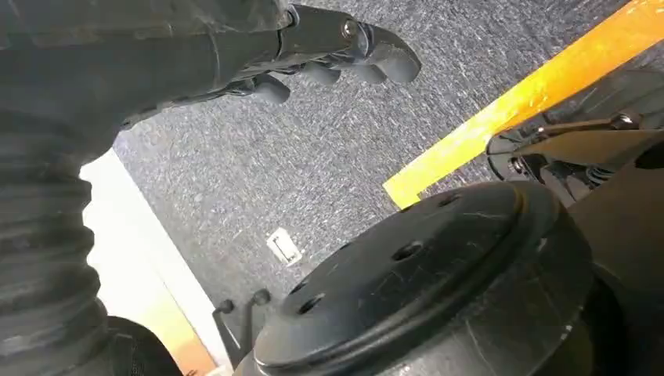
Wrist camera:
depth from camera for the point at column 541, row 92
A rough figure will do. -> 12 centimeters
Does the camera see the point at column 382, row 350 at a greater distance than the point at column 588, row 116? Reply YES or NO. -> NO
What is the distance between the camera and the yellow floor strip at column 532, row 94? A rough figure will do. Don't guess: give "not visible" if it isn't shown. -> 12 centimeters
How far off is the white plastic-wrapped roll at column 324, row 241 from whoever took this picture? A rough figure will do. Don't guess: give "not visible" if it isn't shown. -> not visible
